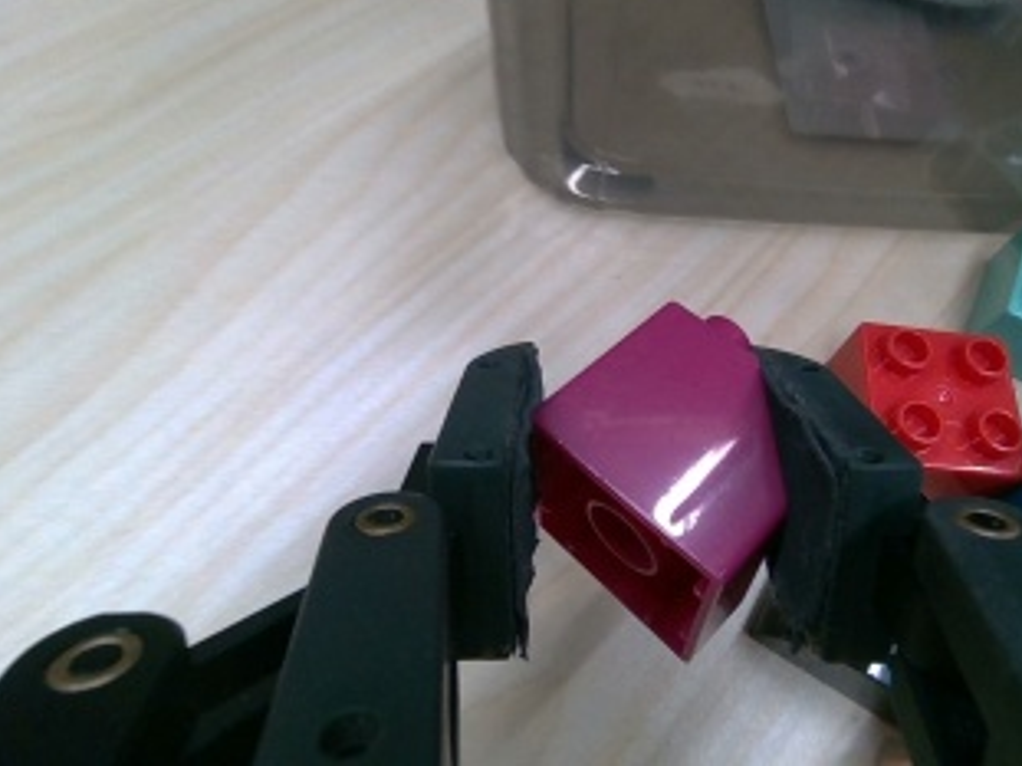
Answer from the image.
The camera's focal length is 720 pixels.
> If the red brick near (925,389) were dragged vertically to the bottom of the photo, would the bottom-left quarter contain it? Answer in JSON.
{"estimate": "no"}
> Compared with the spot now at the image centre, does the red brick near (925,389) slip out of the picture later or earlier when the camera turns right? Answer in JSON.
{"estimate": "later"}
